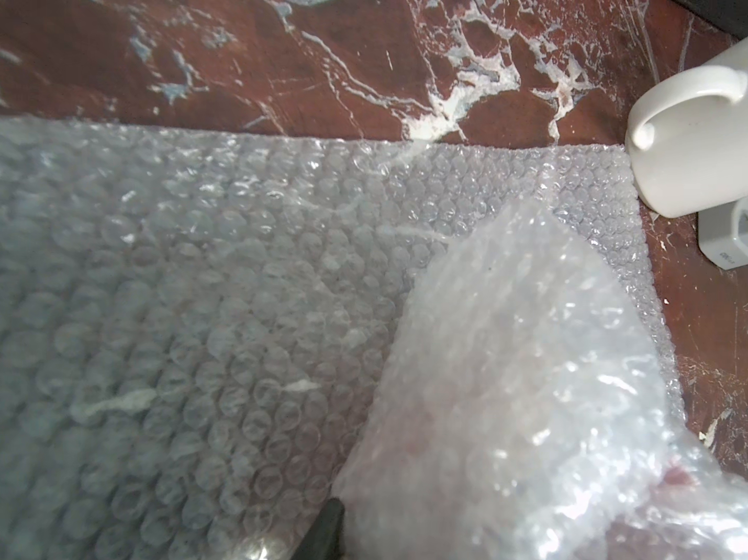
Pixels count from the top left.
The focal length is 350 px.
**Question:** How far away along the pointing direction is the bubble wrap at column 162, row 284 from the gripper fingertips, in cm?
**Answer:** In the pointing direction, the distance still to close between the jaws and the bubble wrap at column 162, row 284 is 4.4 cm.

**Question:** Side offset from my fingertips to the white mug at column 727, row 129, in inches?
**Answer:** The lateral shift required before the jaws line up with the white mug at column 727, row 129 is 7.0 in right.

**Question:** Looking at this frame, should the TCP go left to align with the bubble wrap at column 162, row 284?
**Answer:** Yes

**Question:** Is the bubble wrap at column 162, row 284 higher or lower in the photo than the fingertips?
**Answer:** In the photo, the bubble wrap at column 162, row 284 appears higher than the fingertips.

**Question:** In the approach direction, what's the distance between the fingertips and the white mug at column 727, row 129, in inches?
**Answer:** The forward distance from the fingertips along the gripper's axis to the white mug at column 727, row 129 is 6.3 in.

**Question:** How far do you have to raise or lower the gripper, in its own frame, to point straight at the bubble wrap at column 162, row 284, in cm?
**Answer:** The gripper's vertical error to the bubble wrap at column 162, row 284, expressed in its own frame, is 4.4 cm up.

